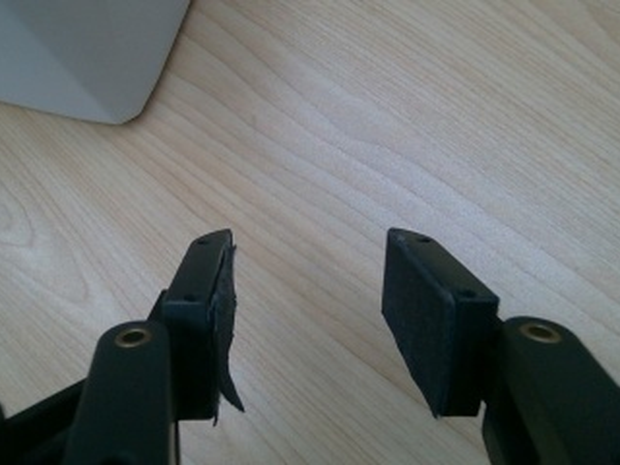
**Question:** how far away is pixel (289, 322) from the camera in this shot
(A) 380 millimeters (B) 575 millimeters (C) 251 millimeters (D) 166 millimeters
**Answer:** (D) 166 millimeters

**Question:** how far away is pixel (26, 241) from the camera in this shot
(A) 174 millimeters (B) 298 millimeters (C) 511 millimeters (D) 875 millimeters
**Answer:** (A) 174 millimeters

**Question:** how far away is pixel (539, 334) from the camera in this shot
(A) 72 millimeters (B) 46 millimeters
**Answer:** (A) 72 millimeters

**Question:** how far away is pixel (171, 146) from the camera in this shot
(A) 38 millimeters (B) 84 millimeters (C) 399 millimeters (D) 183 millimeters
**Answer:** (D) 183 millimeters

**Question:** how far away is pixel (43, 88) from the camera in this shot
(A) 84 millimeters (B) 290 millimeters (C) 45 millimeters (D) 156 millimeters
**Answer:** (D) 156 millimeters

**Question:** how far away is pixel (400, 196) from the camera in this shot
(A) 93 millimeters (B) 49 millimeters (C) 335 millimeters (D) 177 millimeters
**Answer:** (D) 177 millimeters

